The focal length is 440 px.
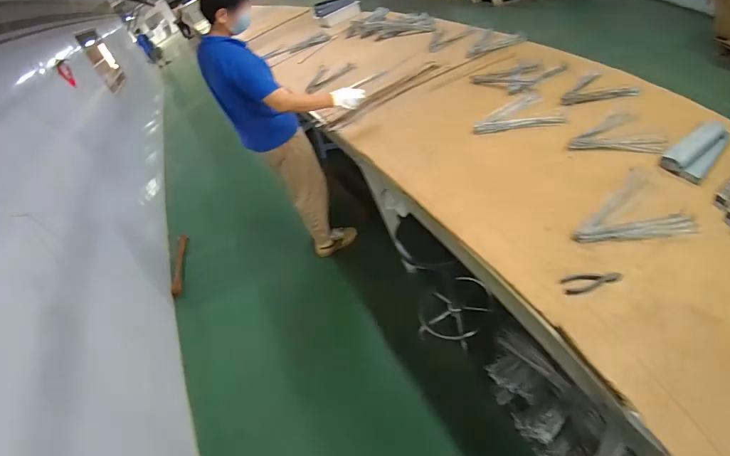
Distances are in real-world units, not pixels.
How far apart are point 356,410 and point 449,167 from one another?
96.1 cm

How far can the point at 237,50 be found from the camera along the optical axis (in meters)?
1.596

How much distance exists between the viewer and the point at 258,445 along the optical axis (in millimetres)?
1577

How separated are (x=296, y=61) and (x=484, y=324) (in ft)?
6.244

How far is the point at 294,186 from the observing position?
2.011 meters

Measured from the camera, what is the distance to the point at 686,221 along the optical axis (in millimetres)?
873

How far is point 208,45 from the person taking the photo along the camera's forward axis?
5.238 ft

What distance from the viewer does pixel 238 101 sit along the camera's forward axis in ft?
5.385

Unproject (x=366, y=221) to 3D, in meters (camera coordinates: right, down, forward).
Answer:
(0.010, -0.038, 2.414)

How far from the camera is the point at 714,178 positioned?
0.911 meters

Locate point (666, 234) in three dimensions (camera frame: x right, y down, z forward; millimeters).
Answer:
(716, -15, 869)

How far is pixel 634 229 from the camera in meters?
0.923

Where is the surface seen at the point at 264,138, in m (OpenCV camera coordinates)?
(-0.410, -0.379, 1.765)

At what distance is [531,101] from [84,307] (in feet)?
5.889

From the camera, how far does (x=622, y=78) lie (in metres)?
1.322
